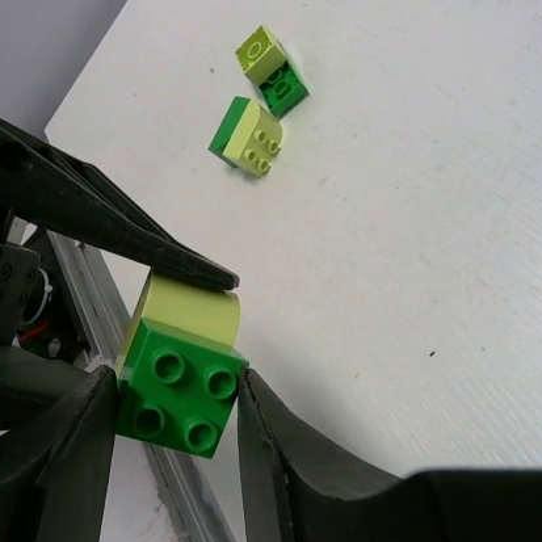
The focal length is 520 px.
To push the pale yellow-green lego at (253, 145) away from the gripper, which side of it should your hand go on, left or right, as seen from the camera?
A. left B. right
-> A.
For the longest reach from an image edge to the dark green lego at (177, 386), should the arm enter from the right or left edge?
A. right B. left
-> A.
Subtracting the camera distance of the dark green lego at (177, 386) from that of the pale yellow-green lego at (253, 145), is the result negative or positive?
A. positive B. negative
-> A.
